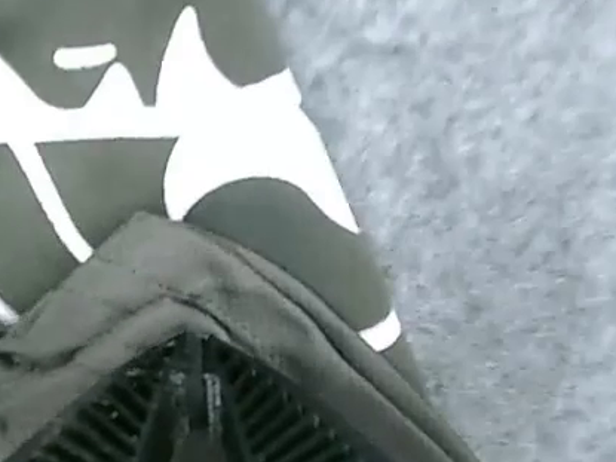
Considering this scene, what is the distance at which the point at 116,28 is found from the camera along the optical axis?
0.355 ft

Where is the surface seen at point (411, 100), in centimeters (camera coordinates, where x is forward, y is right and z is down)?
(12.3, 1.8, -2.3)

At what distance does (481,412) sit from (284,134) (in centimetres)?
7.6

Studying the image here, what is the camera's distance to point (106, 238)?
0.119 meters

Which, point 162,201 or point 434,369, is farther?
point 434,369

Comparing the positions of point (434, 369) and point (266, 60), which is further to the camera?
point (434, 369)

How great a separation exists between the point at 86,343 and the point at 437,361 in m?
0.071

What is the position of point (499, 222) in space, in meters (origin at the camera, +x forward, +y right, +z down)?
(0.134, 0.037, -0.002)

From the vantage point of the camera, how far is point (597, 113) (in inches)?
5.11

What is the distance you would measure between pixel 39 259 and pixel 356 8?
0.232 ft

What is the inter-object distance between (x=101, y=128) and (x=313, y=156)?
0.037 m

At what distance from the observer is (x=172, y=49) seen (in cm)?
11.0

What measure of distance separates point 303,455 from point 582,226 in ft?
0.244

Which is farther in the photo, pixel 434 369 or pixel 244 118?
pixel 434 369

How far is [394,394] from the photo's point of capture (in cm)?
13.7

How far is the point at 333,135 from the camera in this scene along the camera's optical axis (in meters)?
0.123

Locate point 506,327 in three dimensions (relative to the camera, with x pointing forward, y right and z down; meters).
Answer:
(0.143, 0.041, 0.020)

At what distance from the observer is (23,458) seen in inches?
3.60

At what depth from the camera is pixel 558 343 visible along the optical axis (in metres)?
0.146

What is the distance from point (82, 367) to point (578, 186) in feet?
0.330

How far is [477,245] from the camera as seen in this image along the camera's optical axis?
5.32 inches
